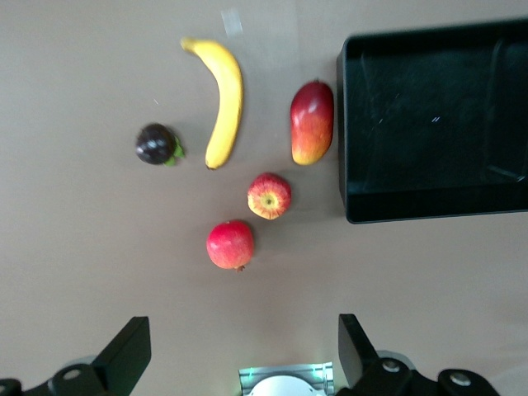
For the apple, the width is 65 mm.
The apple has a depth from the camera of 481 mm.
Taking depth into account, the box near x=355, y=211 and the banana near x=222, y=98 are 255 mm apart.
The banana appears at a camera distance of 460 mm.
Measured from the camera, the box is 475 mm away.
